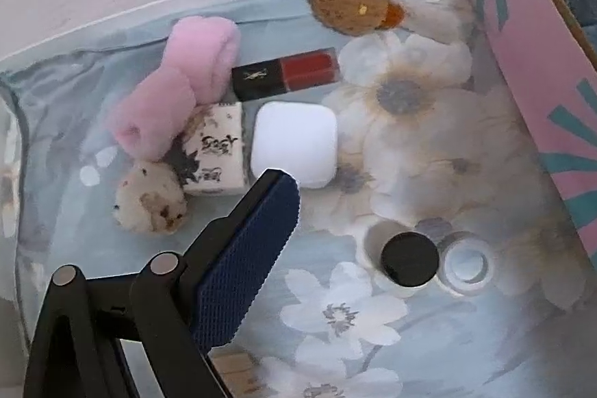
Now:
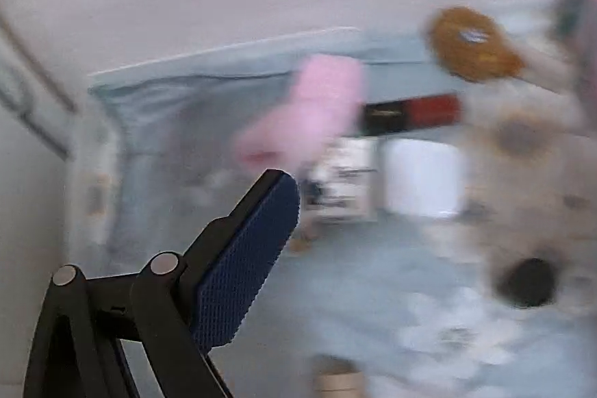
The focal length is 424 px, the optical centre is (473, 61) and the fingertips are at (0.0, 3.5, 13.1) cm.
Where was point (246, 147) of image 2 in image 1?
[121, 123]
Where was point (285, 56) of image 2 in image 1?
[159, 23]
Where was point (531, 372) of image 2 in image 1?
[422, 354]
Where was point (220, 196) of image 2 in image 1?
[106, 176]
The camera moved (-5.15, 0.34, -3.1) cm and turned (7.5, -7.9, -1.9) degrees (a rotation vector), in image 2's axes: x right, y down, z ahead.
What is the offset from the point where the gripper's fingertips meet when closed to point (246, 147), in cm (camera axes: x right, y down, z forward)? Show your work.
Match in image 1: (121, 123)
Lens distortion: too large to triangulate
Depth by eye ≈ 28.1 cm
Right of the camera ≈ -17.2 cm
Down from the camera ≈ 6.5 cm
From the fingertips = (right, down, depth) − fingertips = (-17.2, 6.5, 28.1) − (0.0, 3.5, 13.1) = (-17.2, 3.0, 15.0) cm
Between the fingers? no
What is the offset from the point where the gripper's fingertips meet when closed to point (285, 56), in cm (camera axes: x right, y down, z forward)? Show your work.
Match in image 1: (159, 23)
Lens distortion: too large to triangulate
Depth by eye ≈ 33.1 cm
Right of the camera ≈ -15.8 cm
Down from the camera ≈ -0.4 cm
From the fingertips = (right, down, depth) − fingertips = (-15.8, -0.4, 33.1) − (0.0, 3.5, 13.1) = (-15.8, -3.9, 20.0) cm
Between the fingers? no
